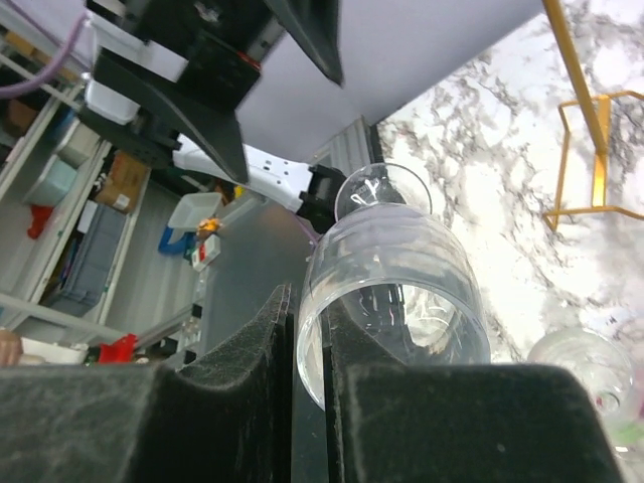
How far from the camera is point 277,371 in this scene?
0.08m

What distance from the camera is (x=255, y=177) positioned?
571 mm

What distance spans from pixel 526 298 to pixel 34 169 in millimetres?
2645

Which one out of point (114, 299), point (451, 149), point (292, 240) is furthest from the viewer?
point (114, 299)

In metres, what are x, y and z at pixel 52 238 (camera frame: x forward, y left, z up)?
(2.001, 1.397, 0.028)

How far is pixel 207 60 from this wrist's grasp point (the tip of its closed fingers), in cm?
20.6

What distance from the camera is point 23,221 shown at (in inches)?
87.76

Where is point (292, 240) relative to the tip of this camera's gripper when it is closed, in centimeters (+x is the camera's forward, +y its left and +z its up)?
(66.9, 6.2, 2.7)

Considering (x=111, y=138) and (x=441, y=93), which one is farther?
(x=441, y=93)

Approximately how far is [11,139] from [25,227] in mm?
489

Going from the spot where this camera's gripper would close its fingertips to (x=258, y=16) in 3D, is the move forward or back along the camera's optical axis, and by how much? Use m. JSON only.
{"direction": "forward", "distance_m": 0.116}

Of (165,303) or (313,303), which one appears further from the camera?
(165,303)

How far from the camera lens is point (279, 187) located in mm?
575

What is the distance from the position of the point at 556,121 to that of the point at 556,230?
0.17 m

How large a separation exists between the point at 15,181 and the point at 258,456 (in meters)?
2.80

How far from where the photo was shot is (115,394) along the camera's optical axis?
31mm

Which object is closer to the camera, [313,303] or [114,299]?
[313,303]

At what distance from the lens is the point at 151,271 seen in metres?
2.67

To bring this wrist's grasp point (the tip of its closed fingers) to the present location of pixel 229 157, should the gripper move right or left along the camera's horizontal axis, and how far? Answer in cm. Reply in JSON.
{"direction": "left", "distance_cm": 5.9}

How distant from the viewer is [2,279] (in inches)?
78.50

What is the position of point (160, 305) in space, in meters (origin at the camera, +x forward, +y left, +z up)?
(2.605, 1.092, -0.405)

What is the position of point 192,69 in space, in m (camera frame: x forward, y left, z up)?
(0.275, 0.093, 0.123)

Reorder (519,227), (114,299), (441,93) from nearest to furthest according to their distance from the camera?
(519,227) < (441,93) < (114,299)

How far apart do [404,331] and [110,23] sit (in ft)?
0.86

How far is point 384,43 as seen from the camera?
28.65 inches

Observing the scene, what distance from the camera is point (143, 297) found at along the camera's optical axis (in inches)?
99.41

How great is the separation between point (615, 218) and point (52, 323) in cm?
222.0
